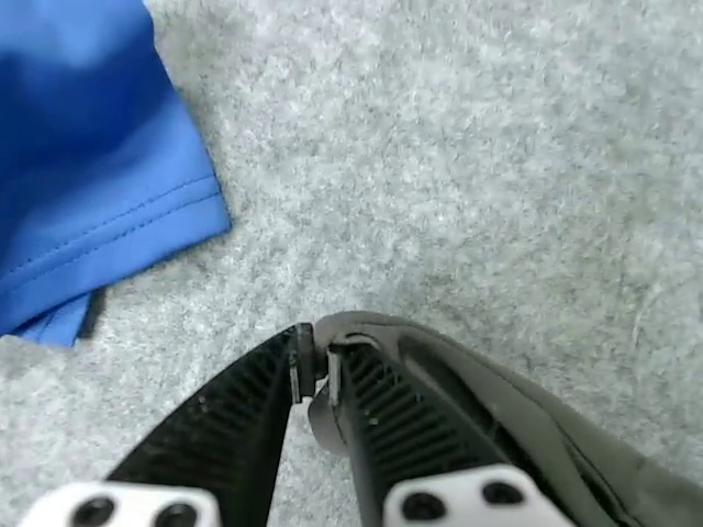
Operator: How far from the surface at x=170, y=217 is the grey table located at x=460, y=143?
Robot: 10.1 cm
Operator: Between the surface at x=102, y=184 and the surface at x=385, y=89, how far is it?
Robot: 9.9 cm
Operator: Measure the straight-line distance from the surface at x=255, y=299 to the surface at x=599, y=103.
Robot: 13.6 cm
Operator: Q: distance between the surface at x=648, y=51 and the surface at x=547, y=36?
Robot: 3.5 cm
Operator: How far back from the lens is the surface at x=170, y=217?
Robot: 16.5 cm
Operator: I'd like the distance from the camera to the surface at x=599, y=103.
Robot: 17.2 cm
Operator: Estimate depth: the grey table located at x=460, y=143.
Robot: 17.3 cm
